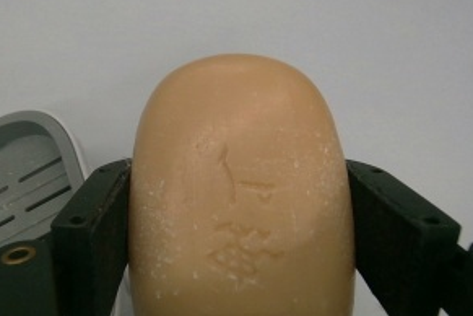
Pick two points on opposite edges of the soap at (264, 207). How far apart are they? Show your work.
True size ≈ 5.1 cm
Opposite edges: (130, 207), (350, 207)
Size in the image = 350 - 130 = 220 px
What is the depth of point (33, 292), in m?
0.06
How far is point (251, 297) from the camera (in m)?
0.07
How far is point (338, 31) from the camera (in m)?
0.26
